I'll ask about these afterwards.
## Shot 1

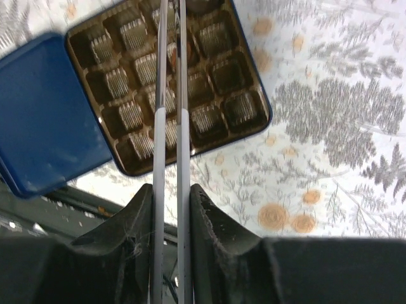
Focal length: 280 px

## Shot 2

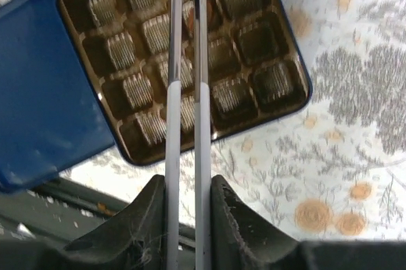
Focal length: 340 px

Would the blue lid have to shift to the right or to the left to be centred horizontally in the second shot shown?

Right

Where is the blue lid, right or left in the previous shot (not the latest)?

Left

